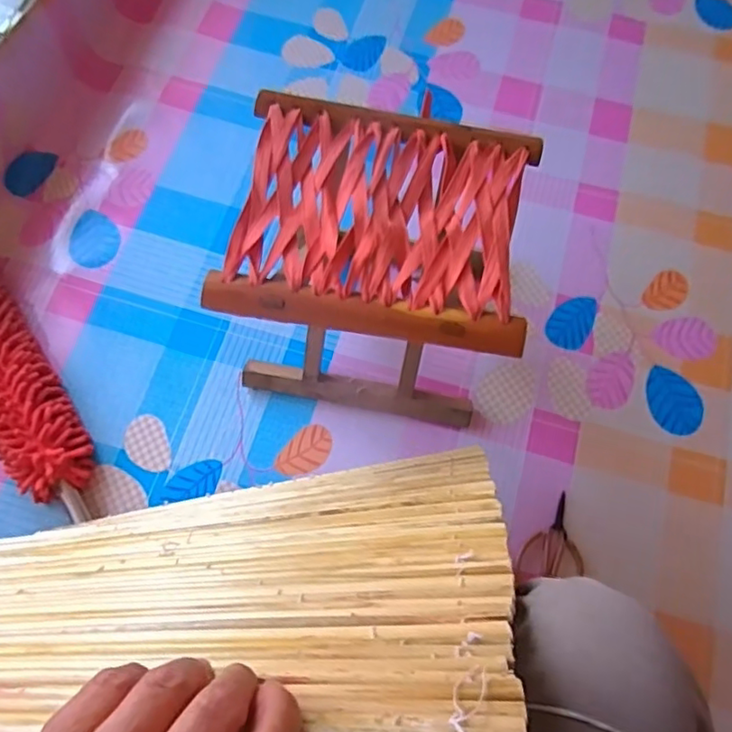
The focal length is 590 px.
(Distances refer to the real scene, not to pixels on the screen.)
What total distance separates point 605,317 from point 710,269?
168 millimetres

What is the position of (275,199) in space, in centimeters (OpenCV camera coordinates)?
(-8.5, -15.7, 55.2)

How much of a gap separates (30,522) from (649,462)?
73.5cm

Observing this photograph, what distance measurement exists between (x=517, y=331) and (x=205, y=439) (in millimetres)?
406

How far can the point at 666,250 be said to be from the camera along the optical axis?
2.654ft

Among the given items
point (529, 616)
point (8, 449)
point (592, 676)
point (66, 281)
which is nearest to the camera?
point (592, 676)

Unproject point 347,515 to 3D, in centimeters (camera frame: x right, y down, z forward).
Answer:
(-1.4, 11.7, 46.6)

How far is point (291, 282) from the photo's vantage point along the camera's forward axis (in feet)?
1.700

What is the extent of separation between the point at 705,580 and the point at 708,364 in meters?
0.269

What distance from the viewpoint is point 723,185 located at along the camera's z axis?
0.858 metres

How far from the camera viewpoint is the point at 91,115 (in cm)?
84.1

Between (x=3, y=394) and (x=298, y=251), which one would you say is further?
(x=3, y=394)

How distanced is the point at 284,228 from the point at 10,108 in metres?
0.479

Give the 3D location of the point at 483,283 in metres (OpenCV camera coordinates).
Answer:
(0.104, -0.073, 0.523)

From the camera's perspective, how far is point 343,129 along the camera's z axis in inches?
22.31

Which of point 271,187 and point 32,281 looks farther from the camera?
point 32,281

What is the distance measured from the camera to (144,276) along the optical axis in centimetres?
78.6

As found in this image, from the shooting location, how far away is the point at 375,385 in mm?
717

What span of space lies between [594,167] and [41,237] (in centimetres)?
78.9

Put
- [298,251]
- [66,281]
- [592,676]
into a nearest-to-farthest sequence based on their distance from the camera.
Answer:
[592,676], [298,251], [66,281]

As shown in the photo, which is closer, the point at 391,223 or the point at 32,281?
the point at 391,223

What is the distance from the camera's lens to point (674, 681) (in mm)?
275

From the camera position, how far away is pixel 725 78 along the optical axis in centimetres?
90.3
